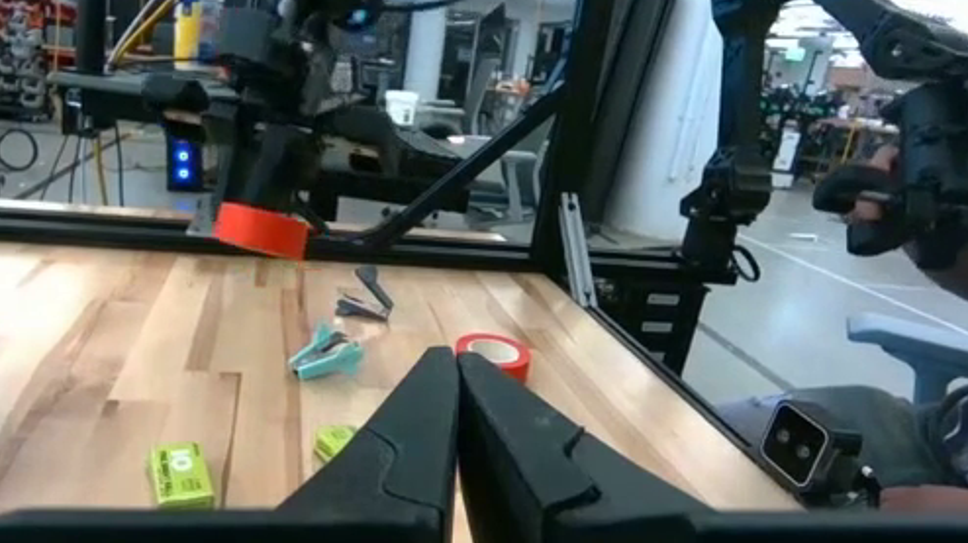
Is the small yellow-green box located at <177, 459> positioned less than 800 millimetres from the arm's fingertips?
yes
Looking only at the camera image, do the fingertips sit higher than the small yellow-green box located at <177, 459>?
yes
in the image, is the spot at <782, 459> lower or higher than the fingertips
lower
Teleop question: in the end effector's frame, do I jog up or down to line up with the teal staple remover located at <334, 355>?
down
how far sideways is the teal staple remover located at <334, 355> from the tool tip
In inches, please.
2.5 to the left
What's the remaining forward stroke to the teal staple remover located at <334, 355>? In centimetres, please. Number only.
36.4
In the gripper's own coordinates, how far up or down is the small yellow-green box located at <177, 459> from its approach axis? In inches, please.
6.8 down
